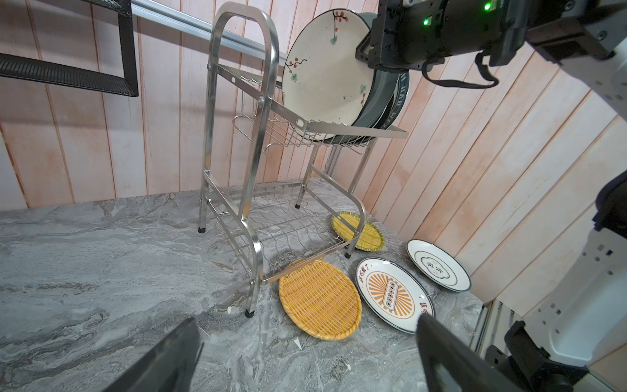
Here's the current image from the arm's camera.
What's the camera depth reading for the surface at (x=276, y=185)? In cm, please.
80.5 cm.

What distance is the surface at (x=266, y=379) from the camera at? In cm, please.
32.5 cm.

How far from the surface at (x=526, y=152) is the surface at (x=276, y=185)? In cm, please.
73.9 cm.

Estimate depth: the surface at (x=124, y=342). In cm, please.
30.8 cm.

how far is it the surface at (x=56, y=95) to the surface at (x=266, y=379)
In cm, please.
59.7 cm.

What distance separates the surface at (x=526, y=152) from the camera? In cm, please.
59.0 cm.

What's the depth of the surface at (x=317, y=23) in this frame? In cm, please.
38.1 cm.

